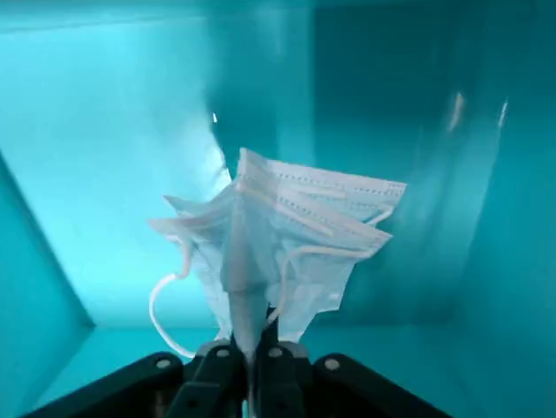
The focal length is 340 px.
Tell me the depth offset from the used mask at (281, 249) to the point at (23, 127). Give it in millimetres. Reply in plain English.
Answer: About 38 mm further away.
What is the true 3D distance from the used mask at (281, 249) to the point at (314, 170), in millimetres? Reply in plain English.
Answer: 47 mm or so.
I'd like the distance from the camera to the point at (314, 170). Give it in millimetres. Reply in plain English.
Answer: Approximately 179 mm.
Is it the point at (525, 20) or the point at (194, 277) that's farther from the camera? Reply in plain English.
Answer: Looks like the point at (194, 277).
